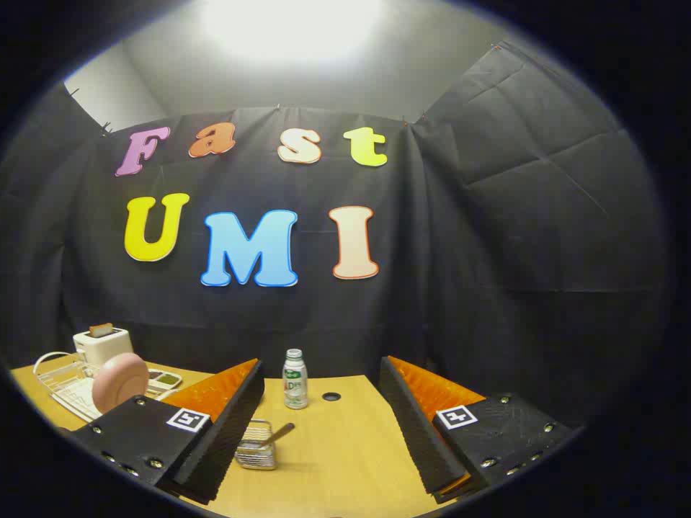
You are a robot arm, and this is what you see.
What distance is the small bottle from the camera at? 47.2 centimetres.
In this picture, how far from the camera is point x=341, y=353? 77.9 centimetres.
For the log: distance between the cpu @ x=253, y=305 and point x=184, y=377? I'd need a view that shows the cpu, and this one doesn't.
